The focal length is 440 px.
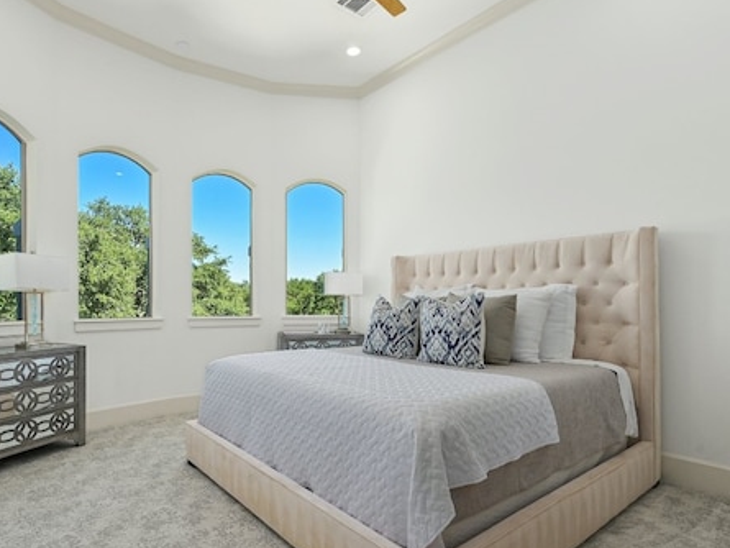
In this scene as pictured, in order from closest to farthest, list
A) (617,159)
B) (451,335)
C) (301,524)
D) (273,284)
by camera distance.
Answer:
(301,524) → (451,335) → (617,159) → (273,284)

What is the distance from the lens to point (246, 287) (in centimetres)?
458

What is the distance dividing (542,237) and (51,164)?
380cm

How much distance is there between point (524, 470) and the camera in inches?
68.6

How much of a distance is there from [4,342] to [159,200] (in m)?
1.75

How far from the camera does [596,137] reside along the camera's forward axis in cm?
321

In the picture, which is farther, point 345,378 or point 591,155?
point 591,155

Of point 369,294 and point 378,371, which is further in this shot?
point 369,294

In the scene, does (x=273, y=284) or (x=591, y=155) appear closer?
(x=591, y=155)

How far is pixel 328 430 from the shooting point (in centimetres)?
168

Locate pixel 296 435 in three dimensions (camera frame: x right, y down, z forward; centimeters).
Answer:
(-31, 71, 185)

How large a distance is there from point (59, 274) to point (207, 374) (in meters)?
1.31

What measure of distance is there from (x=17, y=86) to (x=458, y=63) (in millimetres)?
3532

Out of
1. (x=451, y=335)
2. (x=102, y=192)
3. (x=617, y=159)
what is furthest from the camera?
(x=102, y=192)

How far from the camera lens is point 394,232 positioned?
4585 millimetres

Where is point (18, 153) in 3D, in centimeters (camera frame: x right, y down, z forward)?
(-270, -94, 315)

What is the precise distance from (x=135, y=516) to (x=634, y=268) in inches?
122

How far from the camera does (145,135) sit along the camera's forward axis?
3863 mm

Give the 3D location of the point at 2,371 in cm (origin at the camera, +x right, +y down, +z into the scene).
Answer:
(-227, 61, 243)

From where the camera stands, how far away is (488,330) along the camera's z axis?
8.94 feet

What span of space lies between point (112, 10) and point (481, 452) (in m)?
4.08

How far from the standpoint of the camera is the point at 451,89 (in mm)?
4088

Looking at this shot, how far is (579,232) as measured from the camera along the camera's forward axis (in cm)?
323
